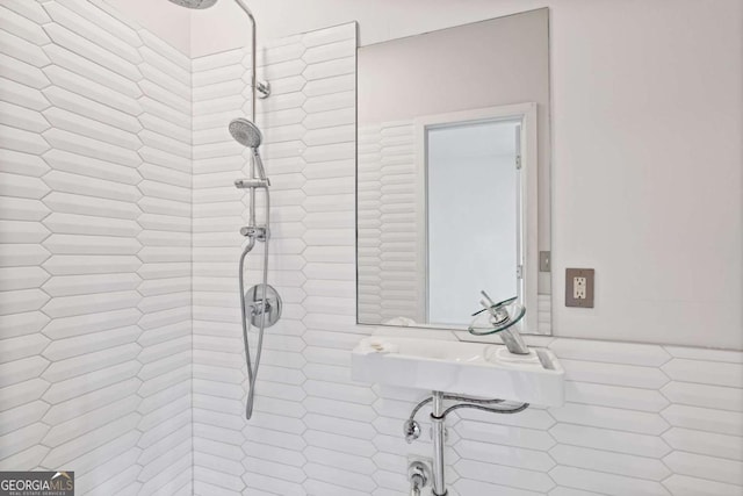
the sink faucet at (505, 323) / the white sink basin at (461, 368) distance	0.16m.
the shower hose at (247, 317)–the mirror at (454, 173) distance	0.83m.
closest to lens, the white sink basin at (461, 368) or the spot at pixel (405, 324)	The white sink basin at (461, 368).
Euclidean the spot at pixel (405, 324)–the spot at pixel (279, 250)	0.49m.
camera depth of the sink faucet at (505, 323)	1.04m.
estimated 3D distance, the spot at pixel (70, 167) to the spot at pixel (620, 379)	1.56m.
